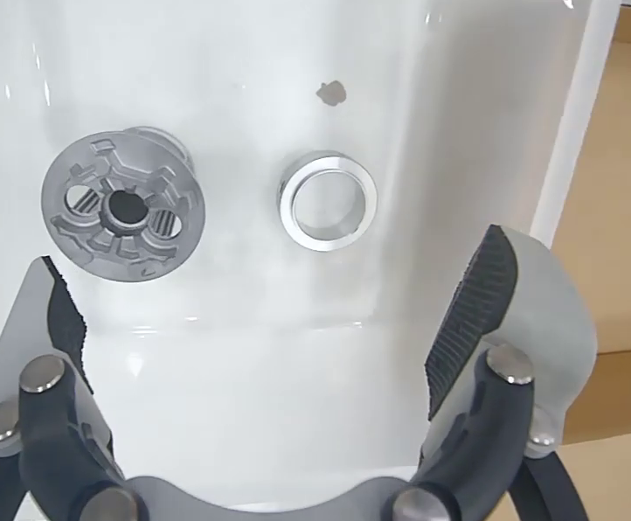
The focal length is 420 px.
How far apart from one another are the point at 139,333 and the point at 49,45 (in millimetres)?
156

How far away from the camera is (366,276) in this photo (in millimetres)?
251

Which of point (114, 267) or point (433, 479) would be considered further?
point (114, 267)

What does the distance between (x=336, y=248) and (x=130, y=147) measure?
0.399 feet

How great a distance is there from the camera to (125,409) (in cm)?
26.4

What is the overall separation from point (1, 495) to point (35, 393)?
0.019 m

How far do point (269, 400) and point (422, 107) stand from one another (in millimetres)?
201

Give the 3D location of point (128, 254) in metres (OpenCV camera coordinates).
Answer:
(-0.076, -0.001, 0.165)

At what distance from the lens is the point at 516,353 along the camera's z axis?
0.267 feet

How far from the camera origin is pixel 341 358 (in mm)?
277

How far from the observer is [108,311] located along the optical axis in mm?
230

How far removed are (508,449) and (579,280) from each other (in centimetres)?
25.9

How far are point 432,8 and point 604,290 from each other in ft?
0.743

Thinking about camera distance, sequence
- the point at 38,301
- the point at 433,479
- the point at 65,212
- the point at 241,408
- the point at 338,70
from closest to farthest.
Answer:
the point at 433,479 < the point at 38,301 < the point at 65,212 < the point at 338,70 < the point at 241,408

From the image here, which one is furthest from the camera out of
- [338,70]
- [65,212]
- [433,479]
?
[338,70]

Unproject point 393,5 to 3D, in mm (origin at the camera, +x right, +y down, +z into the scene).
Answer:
(36, -117, 186)

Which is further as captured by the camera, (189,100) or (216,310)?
(216,310)

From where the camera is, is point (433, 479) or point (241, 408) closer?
point (433, 479)

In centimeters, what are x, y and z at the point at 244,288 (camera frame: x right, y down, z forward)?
(-4.2, 1.7, 24.0)

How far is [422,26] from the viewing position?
0.189 meters

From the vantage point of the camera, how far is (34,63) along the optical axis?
0.543ft

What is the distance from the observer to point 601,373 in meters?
0.300

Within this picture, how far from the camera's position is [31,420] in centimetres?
7.3
